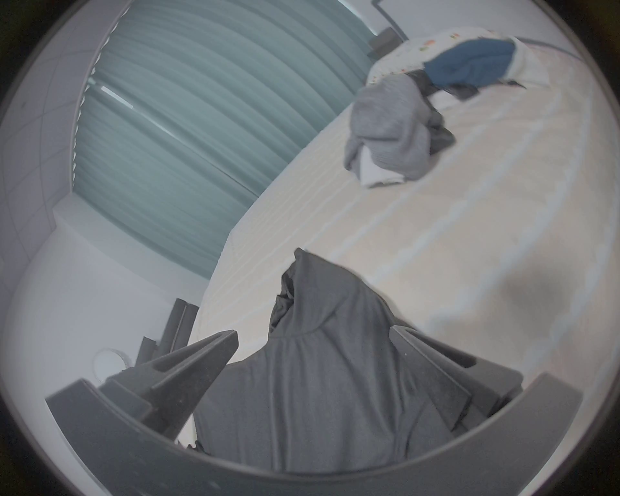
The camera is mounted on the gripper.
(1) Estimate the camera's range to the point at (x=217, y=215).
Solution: 65 in.
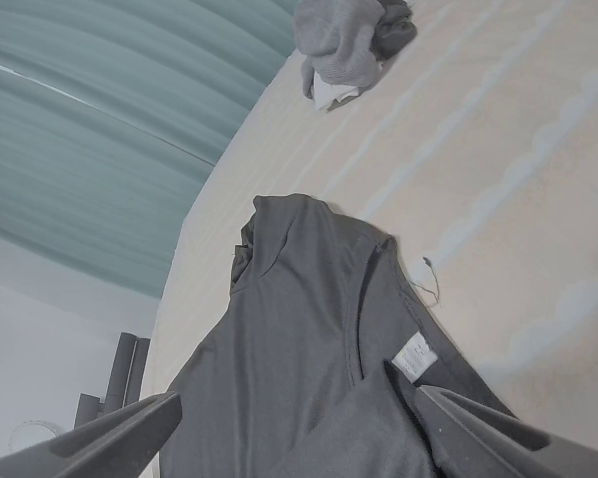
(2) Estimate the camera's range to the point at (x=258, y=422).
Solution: 8 in.
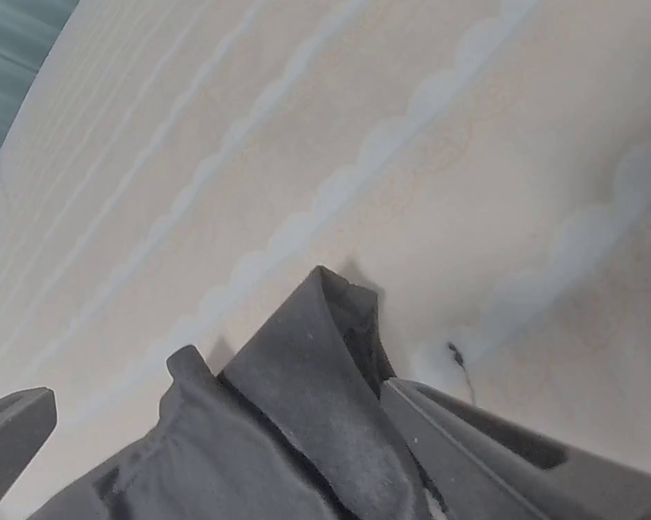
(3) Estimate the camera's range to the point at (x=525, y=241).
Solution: 5 in.
